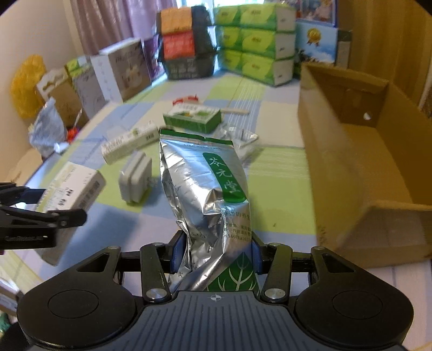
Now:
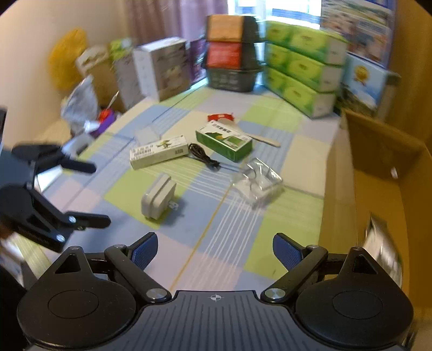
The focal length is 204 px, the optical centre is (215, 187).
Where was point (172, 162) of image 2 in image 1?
[144, 148]
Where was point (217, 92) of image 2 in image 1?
[177, 82]
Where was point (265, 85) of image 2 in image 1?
[223, 68]
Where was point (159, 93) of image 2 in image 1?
[122, 93]
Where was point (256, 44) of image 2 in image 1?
[207, 30]
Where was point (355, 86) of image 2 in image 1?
[310, 49]
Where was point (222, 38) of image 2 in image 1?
[174, 30]
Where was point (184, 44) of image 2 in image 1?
[139, 43]
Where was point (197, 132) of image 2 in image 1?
[165, 116]
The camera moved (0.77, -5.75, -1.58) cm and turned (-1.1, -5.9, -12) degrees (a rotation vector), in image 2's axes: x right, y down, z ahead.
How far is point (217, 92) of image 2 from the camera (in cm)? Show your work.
In image 1: (177, 82)
Lens distortion: too large to triangulate
Depth by eye ≈ 61.7 cm
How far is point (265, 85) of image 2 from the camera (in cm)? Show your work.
In image 1: (223, 68)
Lens distortion: too large to triangulate
Depth by eye ≈ 62.8 cm
